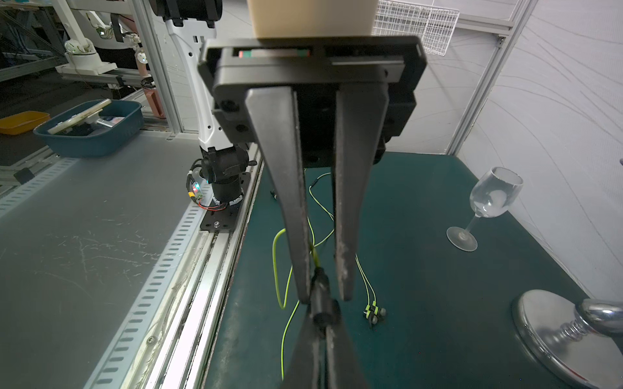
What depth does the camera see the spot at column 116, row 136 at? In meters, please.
About 0.642 m from the camera.
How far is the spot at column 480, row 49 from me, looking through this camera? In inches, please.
It's 26.7 in away.
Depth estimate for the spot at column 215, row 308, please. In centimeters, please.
The depth is 35.9 cm.
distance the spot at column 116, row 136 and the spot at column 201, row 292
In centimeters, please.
~56.8 cm
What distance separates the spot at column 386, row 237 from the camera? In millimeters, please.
It's roughly 530 mm from the lens.
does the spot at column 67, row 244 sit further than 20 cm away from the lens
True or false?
True
